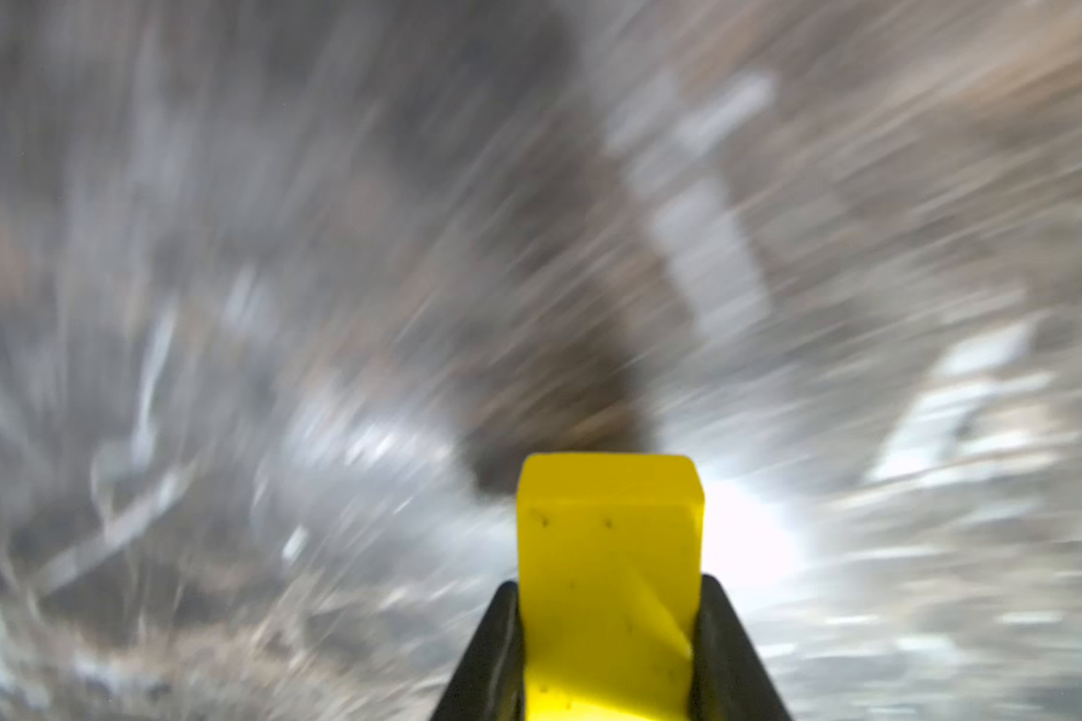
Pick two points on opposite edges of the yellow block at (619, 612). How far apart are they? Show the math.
True size ≈ 2.9 cm
Edges: (521, 612), (696, 612)
Apparent size = 696 - 521 = 175 px
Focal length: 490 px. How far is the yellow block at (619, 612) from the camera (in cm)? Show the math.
Depth = focal length * true size / apparent size = 490 * 2.9 / 175 = 8.1 cm
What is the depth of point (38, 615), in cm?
11.3
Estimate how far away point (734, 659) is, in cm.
7.1
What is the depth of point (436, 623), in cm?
12.2
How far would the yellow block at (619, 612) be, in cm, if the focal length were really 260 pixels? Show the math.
Depth = focal length * true size / apparent size = 260 * 2.9 / 175 = 4.3 cm
